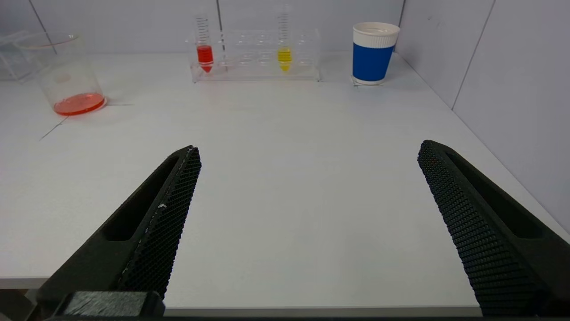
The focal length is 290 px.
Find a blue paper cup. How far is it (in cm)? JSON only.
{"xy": [375, 34], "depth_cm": 45.4}
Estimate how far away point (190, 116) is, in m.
0.43
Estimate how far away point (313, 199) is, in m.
0.30
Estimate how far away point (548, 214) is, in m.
0.28
